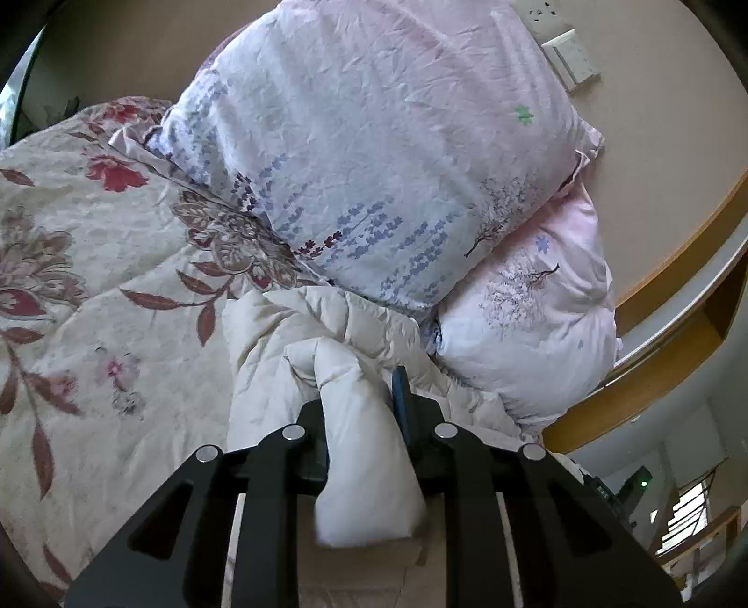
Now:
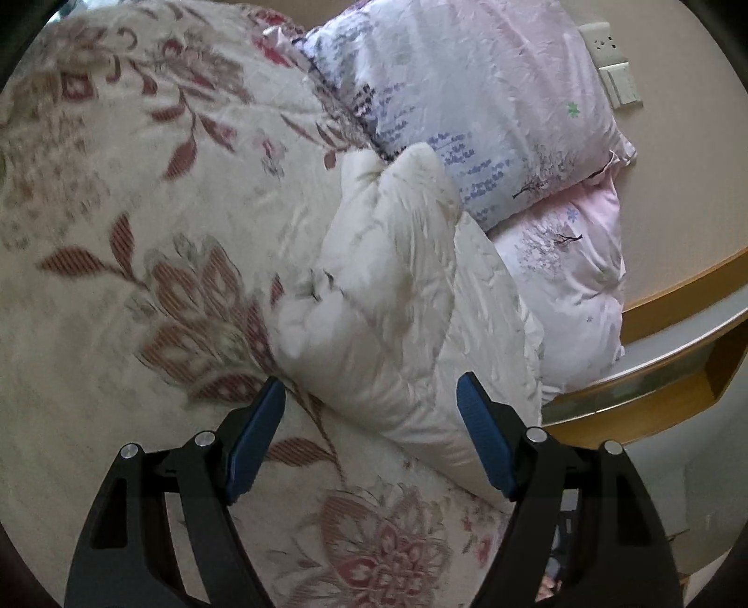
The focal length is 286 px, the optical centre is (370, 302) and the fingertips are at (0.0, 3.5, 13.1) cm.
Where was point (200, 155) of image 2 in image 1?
[53, 446]
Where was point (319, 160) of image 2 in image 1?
[188, 337]
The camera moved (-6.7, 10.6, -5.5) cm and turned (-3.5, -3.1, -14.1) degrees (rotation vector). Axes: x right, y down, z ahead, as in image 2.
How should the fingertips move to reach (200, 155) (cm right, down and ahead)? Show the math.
Same point in image 1: (53, 446)
Lens distortion: too large to triangulate
Estimated depth: about 12.2 cm
Right of the camera: about -9.4 cm
Down from the camera: about -8.1 cm
From the fingertips = (right, down, depth) - fingertips = (-9.4, -8.1, 12.2) - (0.0, 3.5, 13.1) = (-9.4, -11.6, -0.9) cm
Between the fingers? no
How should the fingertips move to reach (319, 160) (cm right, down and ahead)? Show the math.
Same point in image 1: (188, 337)
Lens distortion: too large to triangulate
Estimated depth: about 21.9 cm
Right of the camera: about -4.3 cm
Down from the camera: about -12.0 cm
From the fingertips = (right, down, depth) - fingertips = (-4.3, -12.0, 21.9) - (0.0, 3.5, 13.1) = (-4.3, -15.5, 8.8) cm
Between the fingers? no
